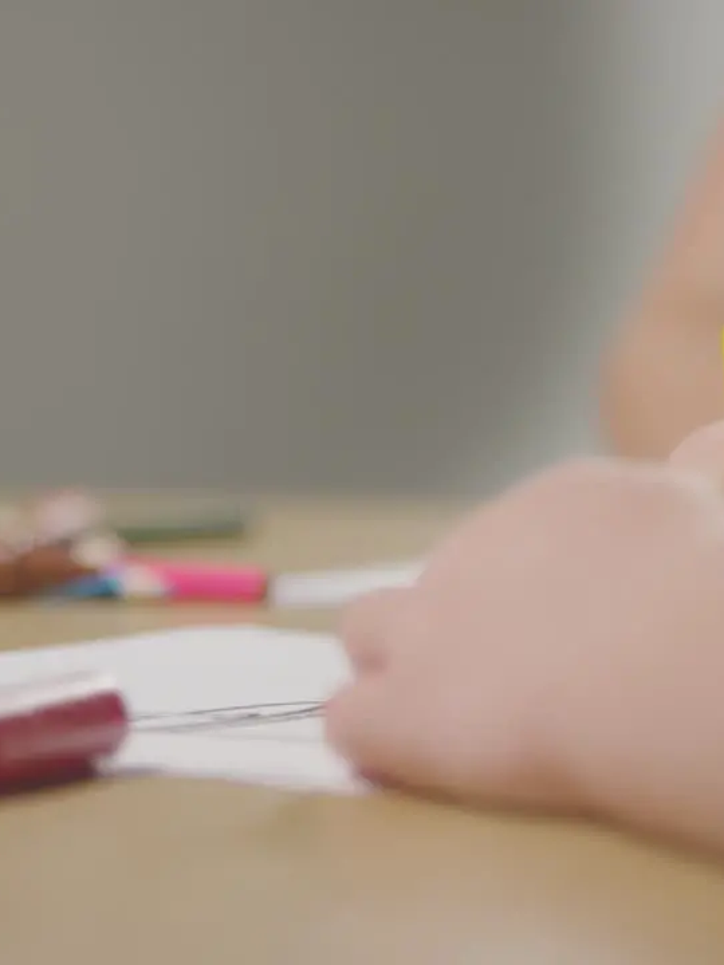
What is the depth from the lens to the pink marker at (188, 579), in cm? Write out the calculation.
Opposite edges: (107, 574), (269, 580)
Physical size across the line of sight: about 4.1 cm
Size in the image = sqrt((269 - 107)^2 + (580 - 574)^2) = 162 px
Focal length: about 4200 px
Distance = focal length * physical size / size in the image = 4200 * 4.1 / 162 = 106.3 cm
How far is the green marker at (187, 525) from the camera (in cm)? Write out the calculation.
Opposite edges: (108, 526), (250, 518)
Physical size across the line of sight: about 4.8 cm
Size in the image = sqrt((250 - 108)^2 + (526 - 518)^2) = 142 px
Distance = focal length * physical size / size in the image = 4200 * 4.8 / 142 = 142.0 cm
